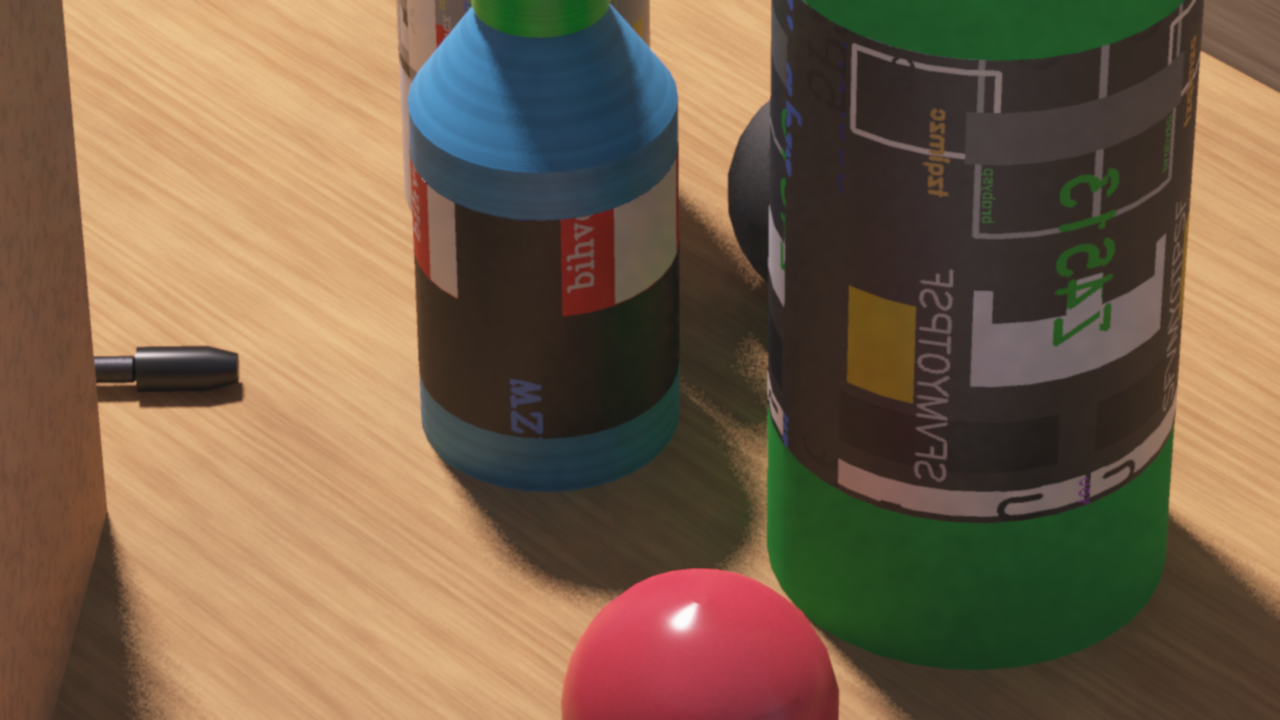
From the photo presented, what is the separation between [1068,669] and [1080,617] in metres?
0.011

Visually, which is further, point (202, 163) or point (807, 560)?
point (202, 163)

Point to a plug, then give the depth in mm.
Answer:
(171,368), 1164 mm

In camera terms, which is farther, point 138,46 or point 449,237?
point 138,46

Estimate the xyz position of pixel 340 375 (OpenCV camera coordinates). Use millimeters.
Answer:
(-69, 4, 1176)

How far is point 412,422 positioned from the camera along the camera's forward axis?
116.1cm

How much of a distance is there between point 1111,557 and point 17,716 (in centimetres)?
23.4

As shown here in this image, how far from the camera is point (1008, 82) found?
3.280ft

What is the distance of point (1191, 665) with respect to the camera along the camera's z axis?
1.089 meters

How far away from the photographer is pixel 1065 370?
104.5 cm

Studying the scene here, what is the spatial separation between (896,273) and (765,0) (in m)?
0.283

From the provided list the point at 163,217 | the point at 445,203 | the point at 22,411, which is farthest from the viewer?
the point at 163,217

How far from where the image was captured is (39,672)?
1061mm

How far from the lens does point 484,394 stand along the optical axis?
44.41 inches

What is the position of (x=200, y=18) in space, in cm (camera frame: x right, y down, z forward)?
(-11.2, -8.7, 130.0)

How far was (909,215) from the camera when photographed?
102.3cm

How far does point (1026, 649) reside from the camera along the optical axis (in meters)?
1.087

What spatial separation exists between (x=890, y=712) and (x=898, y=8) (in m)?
0.165
